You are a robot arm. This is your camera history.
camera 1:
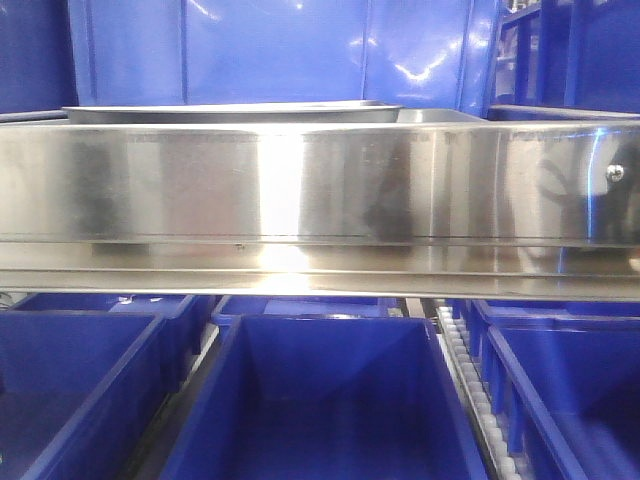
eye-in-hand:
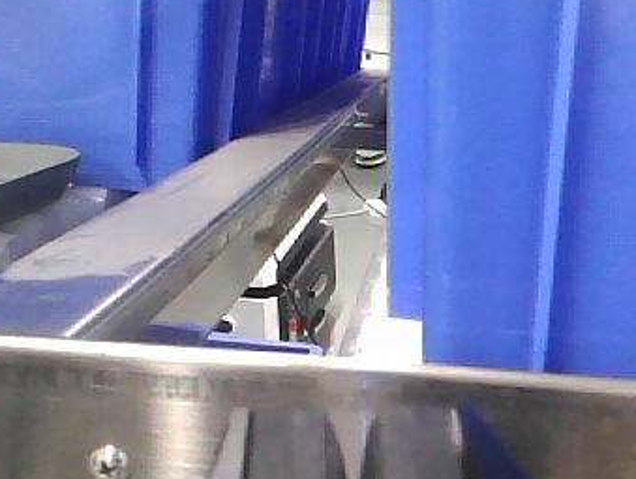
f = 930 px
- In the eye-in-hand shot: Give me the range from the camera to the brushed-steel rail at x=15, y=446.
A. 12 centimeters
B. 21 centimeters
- B
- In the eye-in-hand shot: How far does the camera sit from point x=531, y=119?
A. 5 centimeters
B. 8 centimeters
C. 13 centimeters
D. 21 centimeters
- D
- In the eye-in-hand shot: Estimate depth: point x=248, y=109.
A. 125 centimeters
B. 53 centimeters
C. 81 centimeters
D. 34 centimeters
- B
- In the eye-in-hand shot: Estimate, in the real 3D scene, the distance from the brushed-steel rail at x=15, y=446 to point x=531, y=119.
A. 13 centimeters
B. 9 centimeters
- A
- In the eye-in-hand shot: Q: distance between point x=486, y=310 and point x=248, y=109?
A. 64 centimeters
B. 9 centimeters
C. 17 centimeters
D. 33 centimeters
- D
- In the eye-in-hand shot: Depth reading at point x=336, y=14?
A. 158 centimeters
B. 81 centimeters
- B
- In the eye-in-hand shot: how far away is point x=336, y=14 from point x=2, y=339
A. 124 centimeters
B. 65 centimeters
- B
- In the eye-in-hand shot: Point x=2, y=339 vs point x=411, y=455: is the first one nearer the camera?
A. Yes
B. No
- B
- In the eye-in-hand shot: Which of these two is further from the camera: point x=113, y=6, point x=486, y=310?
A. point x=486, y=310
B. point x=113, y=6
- B
